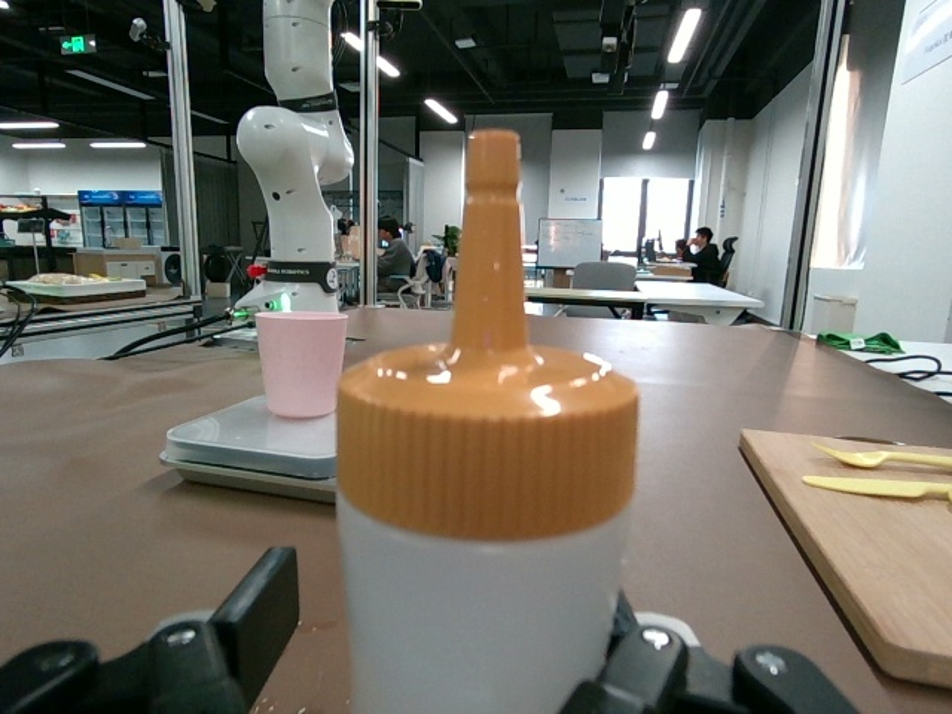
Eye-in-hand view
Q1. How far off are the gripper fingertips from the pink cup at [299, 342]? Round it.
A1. Around 33cm, I'd say.

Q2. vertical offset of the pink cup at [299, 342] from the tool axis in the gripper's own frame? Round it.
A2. You'd move 4cm up.

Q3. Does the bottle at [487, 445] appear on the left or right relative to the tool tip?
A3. Easy: right.

